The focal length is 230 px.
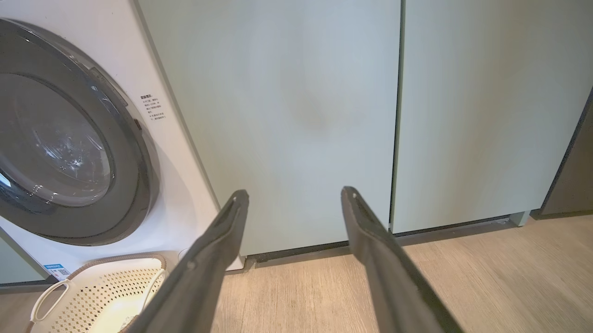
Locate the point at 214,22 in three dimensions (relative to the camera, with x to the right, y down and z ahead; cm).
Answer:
(-12.4, -22.4, 34.5)

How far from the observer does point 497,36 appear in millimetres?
373

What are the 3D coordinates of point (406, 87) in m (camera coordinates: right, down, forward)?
(0.205, -0.146, 0.412)

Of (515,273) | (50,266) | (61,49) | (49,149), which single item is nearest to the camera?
(61,49)

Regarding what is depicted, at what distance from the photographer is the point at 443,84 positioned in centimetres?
41.2

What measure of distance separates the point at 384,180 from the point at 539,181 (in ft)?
1.377

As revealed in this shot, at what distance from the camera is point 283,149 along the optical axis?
0.460 m

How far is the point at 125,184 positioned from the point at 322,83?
43.3cm

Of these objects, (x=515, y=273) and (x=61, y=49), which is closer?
(x=61, y=49)

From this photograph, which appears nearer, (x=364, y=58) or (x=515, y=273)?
(x=364, y=58)

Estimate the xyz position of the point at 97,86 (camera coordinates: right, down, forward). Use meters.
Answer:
(-0.314, -0.128, 0.349)

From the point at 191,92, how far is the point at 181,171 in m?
0.168

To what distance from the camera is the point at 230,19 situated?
0.344m

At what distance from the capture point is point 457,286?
0.530 metres

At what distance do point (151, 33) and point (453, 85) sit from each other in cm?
53.0

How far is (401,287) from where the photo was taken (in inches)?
2.50

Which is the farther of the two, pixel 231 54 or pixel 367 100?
pixel 367 100

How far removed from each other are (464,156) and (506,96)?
5.42 inches

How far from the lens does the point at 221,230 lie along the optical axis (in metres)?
0.082

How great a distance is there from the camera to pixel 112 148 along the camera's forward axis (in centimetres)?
40.9

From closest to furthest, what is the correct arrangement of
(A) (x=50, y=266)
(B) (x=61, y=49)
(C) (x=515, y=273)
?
(B) (x=61, y=49) < (C) (x=515, y=273) < (A) (x=50, y=266)

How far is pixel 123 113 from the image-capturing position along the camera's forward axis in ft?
1.224

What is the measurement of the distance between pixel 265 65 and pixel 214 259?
1.205 ft
